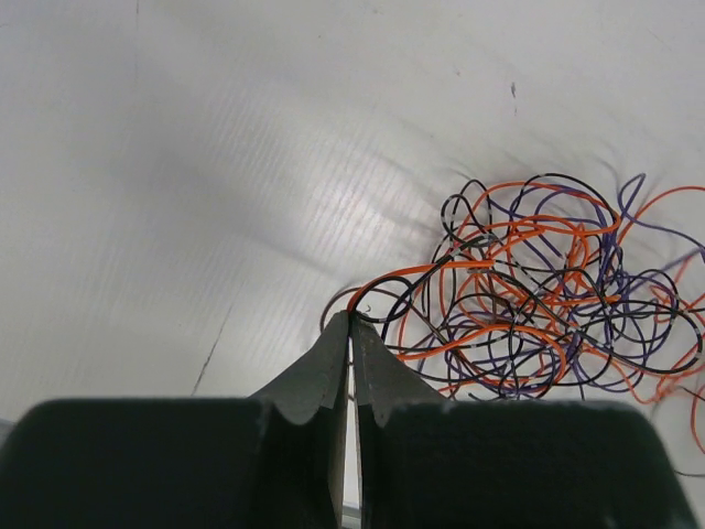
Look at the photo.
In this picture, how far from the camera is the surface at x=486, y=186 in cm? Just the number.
23.9
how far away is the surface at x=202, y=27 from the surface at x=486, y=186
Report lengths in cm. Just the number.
16.3
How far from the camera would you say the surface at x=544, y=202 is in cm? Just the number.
24.7
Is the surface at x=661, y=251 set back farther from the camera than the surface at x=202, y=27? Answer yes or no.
Yes
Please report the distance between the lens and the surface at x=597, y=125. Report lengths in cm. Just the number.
23.8
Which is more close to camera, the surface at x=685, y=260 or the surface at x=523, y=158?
surface at x=523, y=158
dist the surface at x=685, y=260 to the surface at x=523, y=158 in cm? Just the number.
14.2
